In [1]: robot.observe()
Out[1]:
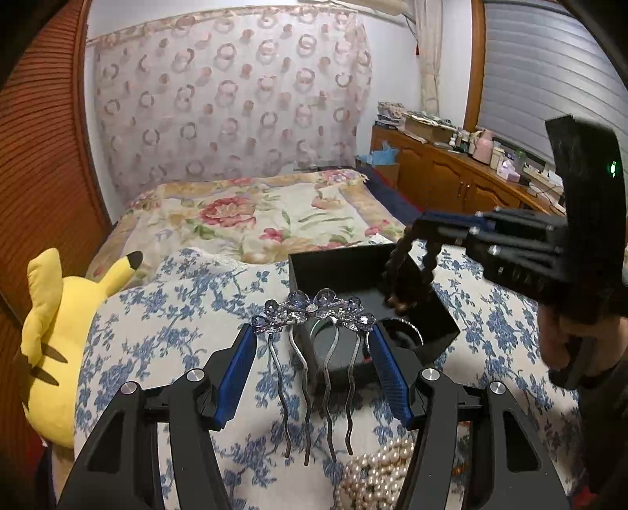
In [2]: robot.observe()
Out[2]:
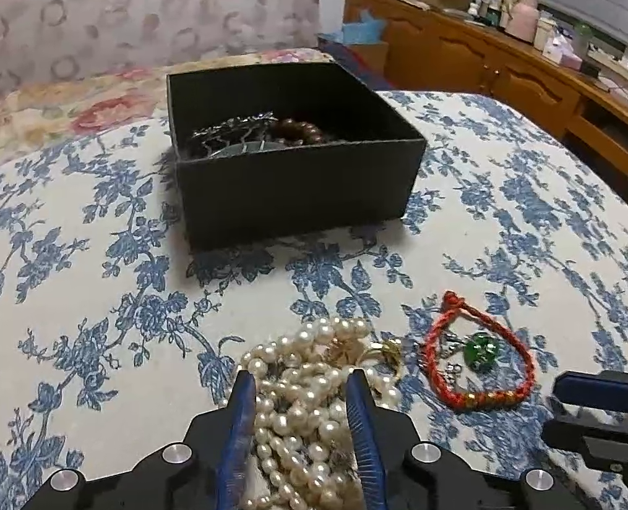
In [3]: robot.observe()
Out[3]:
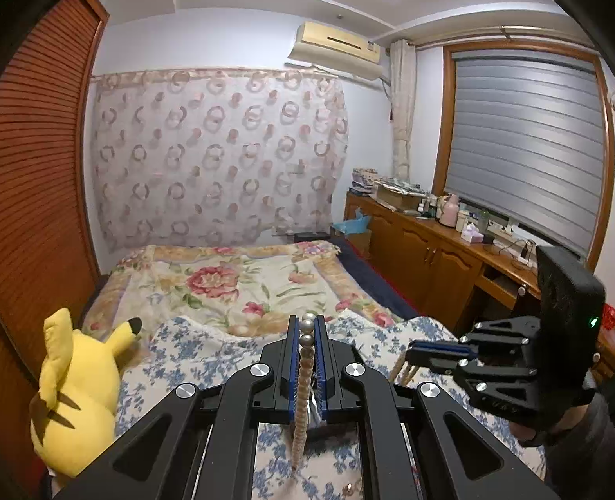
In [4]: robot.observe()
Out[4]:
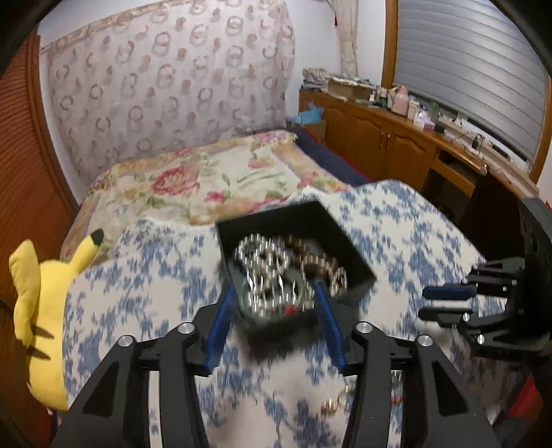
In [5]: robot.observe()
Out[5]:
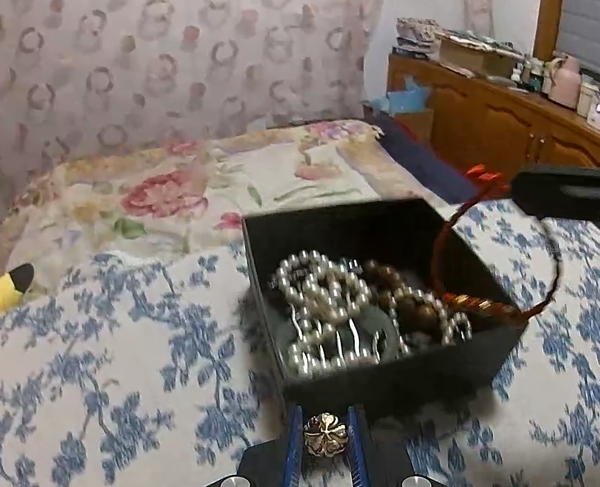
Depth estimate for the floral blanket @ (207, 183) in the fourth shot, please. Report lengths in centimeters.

91.3

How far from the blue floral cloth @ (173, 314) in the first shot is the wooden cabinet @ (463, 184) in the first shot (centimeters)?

158.7

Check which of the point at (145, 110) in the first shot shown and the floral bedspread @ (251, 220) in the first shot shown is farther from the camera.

point at (145, 110) in the first shot shown

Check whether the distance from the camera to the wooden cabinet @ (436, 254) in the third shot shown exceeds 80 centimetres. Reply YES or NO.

YES

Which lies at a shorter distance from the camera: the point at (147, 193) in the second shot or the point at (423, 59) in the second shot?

point at (147, 193) in the second shot

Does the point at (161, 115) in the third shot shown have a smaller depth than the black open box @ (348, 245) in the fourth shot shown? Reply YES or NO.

NO

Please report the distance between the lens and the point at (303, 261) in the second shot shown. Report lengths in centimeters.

19.8

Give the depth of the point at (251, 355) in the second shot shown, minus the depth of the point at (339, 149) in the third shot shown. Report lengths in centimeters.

-197.8

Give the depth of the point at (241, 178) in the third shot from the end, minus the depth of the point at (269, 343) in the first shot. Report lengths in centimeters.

171.6

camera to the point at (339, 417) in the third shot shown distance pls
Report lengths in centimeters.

6.2

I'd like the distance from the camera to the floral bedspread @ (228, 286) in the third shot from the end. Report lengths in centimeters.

107.5

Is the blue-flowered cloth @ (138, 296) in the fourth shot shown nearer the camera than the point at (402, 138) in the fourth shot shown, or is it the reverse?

blue-flowered cloth @ (138, 296) in the fourth shot shown

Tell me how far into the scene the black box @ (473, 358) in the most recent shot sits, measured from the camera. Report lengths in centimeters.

16.4

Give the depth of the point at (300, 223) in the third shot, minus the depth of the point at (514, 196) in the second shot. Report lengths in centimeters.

202.1

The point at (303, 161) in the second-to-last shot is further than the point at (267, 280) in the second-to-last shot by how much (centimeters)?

83.7

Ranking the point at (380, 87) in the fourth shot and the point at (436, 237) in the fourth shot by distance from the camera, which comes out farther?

point at (380, 87) in the fourth shot

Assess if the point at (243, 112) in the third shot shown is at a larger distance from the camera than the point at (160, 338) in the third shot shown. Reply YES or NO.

YES

